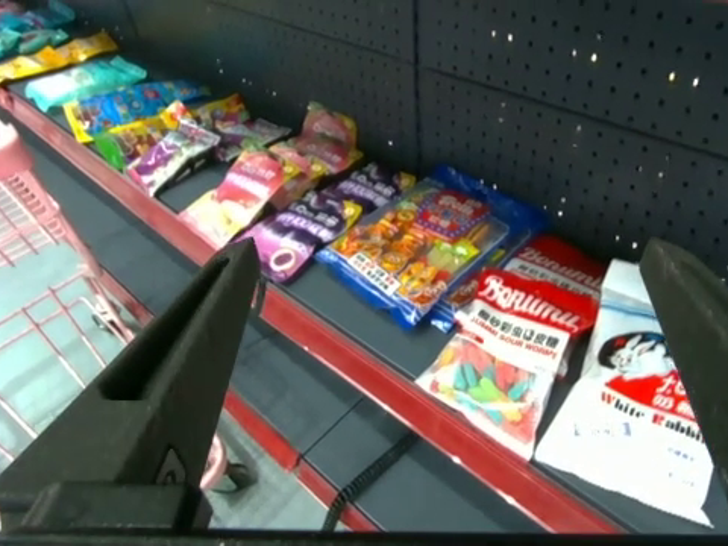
| the spot at (423, 490) depth estimate | 31.6 inches. |
| the spot at (702, 237) depth estimate | 19.5 inches. |
| the spot at (639, 390) depth estimate | 16.4 inches. |
| the spot at (663, 47) depth estimate | 16.8 inches. |
